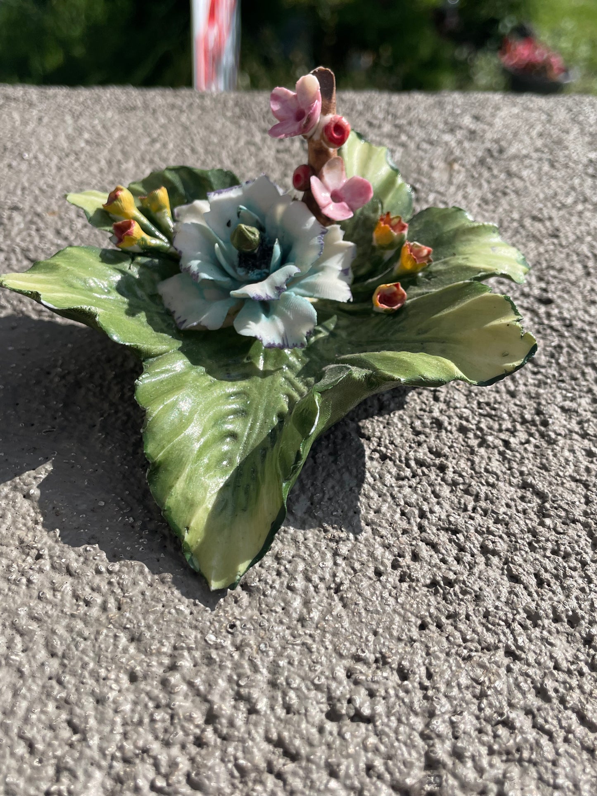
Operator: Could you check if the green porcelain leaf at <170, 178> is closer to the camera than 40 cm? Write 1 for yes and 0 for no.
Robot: 1
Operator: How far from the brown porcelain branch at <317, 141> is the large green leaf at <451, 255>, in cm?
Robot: 5.2 cm.
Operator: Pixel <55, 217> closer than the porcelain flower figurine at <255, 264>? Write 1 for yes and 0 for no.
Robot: 0
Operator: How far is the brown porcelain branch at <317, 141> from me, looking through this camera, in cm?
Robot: 28.8 cm.
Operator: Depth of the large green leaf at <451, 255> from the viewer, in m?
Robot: 0.309 m.
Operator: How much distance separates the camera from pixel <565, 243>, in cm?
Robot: 37.8 cm.
